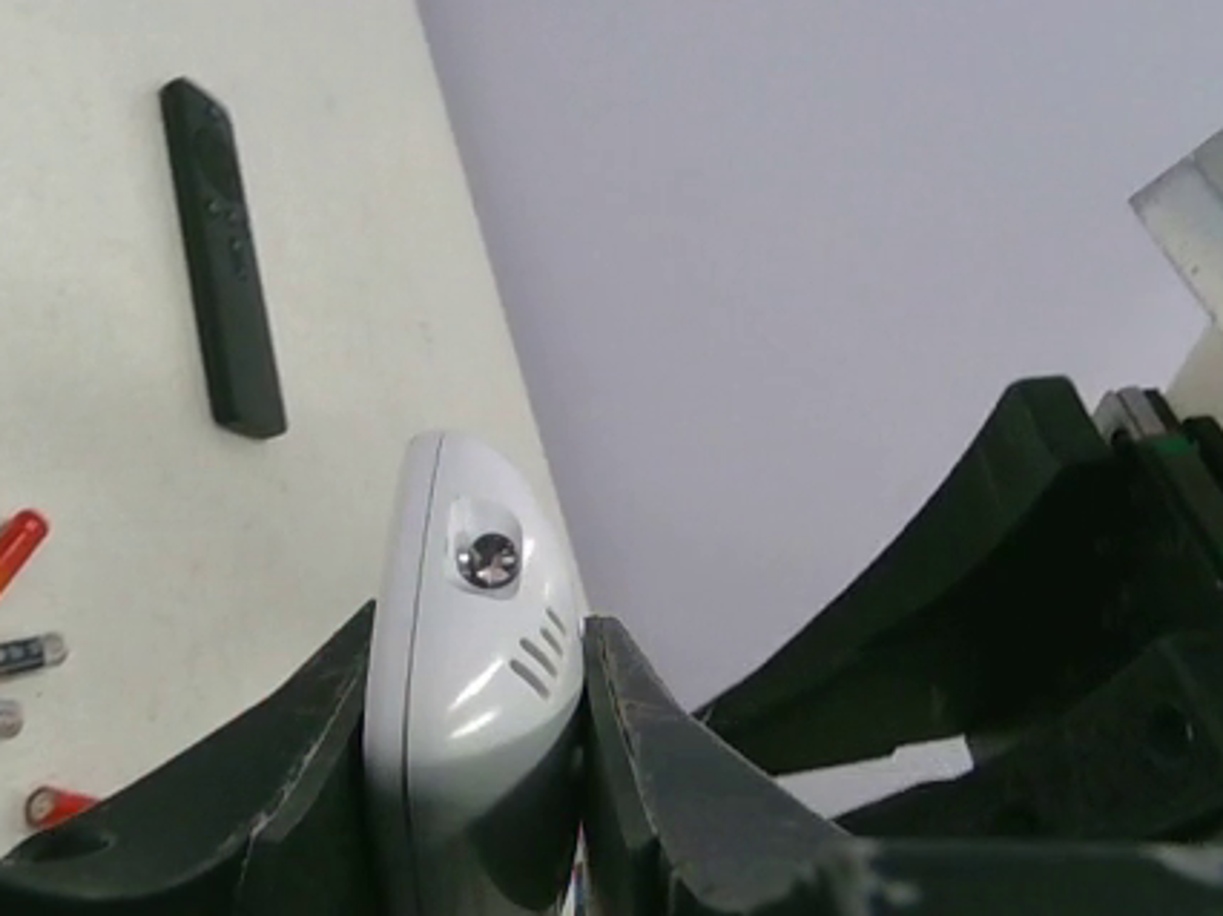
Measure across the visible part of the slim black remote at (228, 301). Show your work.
True size: about 15.1 cm
Endpoints: (189, 83), (253, 439)
Size in pixels = sqrt((253 - 189)^2 + (439 - 83)^2) = 362 px
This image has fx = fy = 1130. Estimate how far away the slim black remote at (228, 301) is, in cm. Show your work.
Depth = focal length * true size / size in pixels = 1130 * 15.1 / 362 = 47.1 cm
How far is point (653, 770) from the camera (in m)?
0.091
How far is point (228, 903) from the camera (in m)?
0.062
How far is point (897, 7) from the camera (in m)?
0.796
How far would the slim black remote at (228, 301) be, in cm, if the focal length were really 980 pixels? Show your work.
Depth = focal length * true size / size in pixels = 980 * 15.1 / 362 = 40.9 cm
